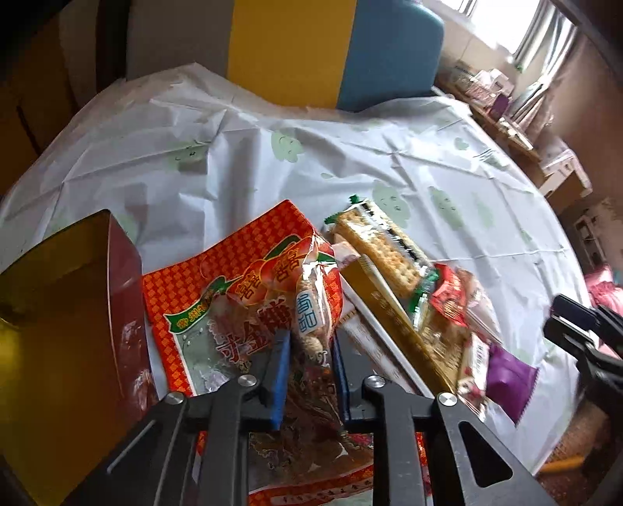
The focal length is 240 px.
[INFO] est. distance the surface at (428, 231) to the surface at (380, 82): 730mm
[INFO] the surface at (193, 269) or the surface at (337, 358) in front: The surface at (337, 358)
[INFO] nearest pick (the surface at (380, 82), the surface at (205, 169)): The surface at (205, 169)
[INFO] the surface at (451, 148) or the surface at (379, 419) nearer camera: The surface at (379, 419)
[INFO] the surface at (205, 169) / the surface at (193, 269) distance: 112mm
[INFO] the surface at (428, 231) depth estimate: 235mm
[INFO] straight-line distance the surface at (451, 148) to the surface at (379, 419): 739mm
